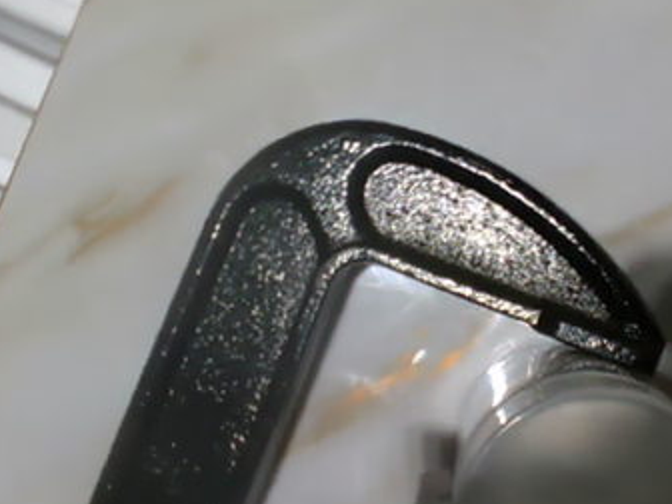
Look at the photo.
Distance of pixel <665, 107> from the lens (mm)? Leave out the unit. 272
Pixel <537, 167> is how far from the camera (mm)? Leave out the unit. 278
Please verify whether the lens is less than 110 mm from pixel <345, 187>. no
